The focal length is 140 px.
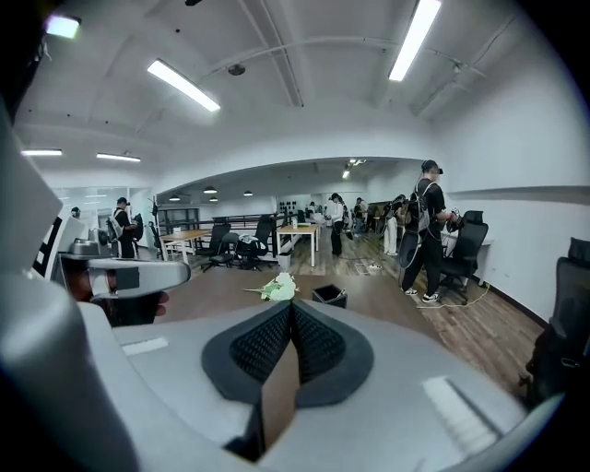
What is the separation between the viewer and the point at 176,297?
0.57 meters

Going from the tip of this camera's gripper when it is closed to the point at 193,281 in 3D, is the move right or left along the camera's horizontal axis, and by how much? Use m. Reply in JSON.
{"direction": "left", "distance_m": 0.621}

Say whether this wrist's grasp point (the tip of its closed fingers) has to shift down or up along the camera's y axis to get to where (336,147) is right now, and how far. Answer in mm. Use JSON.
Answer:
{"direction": "up", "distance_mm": 1641}

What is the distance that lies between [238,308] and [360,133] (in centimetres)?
316.7

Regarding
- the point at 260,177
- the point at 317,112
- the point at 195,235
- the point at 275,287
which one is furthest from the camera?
the point at 260,177

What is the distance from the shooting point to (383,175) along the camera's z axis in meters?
4.49

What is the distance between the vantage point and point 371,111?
2.03m

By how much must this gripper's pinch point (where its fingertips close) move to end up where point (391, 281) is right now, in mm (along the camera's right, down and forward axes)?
(562, 226, 557)

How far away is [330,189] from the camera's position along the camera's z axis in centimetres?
567.7

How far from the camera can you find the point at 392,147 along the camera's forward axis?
2093 mm

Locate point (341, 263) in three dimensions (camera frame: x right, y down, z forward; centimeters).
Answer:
(103.5, 65.7, 280.4)

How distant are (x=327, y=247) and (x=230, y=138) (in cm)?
384.4

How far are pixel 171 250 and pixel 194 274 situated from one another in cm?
183.9

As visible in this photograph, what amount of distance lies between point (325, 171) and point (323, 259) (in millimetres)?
4095

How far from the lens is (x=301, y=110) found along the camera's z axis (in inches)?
91.25

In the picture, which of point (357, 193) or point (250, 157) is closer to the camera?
point (250, 157)

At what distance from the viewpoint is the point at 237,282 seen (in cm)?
77.1

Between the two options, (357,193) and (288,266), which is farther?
(357,193)

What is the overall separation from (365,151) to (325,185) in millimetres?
3479

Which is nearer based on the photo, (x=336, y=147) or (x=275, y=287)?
(x=275, y=287)

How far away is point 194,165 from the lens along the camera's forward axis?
3103 millimetres

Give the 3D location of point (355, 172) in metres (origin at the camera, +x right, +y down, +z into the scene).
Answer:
(2.640, -2.474, 5.305)

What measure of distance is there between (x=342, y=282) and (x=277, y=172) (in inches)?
211.73

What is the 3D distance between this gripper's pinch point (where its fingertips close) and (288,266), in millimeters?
2757

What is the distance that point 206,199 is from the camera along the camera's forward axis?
5.31 metres

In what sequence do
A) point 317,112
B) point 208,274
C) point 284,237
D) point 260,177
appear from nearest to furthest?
point 208,274 < point 317,112 < point 284,237 < point 260,177

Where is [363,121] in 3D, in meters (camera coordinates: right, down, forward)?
(1.388, -2.153, 2.120)
